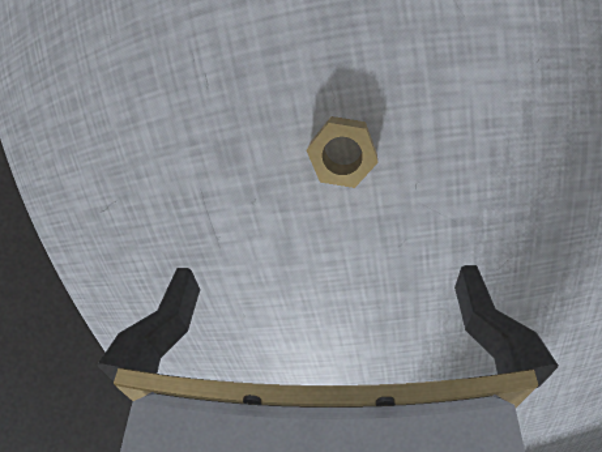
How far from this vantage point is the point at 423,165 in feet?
0.644

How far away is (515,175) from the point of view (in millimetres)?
190

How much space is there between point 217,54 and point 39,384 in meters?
0.558

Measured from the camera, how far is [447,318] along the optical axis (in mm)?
245

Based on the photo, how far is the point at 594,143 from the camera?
17.0 centimetres

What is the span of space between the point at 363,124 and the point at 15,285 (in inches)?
21.56

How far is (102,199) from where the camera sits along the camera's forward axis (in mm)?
239

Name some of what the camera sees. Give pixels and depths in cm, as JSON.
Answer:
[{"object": "nut", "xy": [337, 170], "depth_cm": 19.4}]

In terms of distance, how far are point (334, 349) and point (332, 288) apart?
0.060 metres

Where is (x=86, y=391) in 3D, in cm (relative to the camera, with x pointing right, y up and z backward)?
(-38.2, -28.6, -53.7)

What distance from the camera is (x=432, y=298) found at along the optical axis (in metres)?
0.238

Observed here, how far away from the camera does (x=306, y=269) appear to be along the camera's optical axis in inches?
9.48

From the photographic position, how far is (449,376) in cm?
27.5

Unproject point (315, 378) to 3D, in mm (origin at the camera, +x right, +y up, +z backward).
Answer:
(10, -127, -293)
